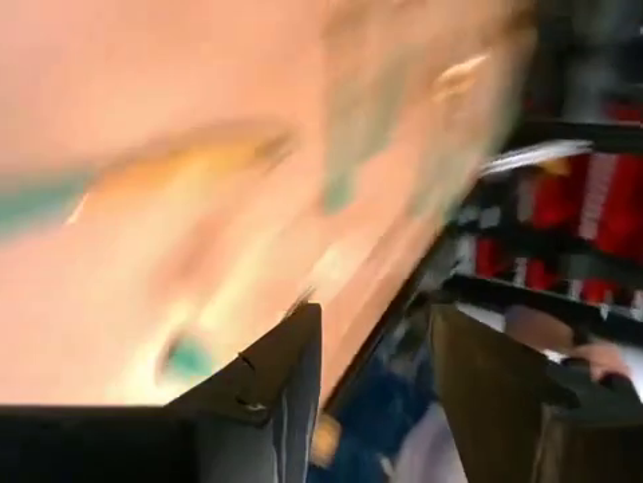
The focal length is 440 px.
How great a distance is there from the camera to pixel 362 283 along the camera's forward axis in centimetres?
37.6

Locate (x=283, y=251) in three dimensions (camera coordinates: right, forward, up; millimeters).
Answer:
(-24, 271, -6)

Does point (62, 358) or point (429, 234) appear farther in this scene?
point (429, 234)

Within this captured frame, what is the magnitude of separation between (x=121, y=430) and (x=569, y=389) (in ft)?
0.194

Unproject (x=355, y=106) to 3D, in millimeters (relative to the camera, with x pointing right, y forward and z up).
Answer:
(23, 294, 91)

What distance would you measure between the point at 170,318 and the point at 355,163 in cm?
17.0

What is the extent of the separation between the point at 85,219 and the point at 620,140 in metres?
0.737

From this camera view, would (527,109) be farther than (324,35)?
Yes

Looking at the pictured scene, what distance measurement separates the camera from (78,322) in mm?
174

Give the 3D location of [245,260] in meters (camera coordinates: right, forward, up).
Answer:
(-0.043, 0.245, -0.011)

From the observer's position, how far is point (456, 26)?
15.33 inches

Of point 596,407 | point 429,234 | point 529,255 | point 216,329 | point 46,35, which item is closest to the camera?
point 596,407

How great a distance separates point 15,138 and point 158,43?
6.4cm

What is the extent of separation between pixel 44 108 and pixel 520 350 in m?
0.158

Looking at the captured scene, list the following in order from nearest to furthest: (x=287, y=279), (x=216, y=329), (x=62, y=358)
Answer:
(x=62, y=358) → (x=216, y=329) → (x=287, y=279)

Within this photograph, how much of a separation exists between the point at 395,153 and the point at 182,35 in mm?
219

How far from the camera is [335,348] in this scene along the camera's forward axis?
36.8cm

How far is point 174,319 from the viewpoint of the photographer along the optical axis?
21.4 centimetres

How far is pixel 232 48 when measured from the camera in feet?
0.653

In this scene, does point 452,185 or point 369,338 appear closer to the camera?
point 369,338

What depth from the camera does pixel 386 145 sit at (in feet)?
1.132

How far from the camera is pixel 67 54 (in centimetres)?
14.6

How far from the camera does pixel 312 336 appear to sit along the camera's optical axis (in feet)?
0.290
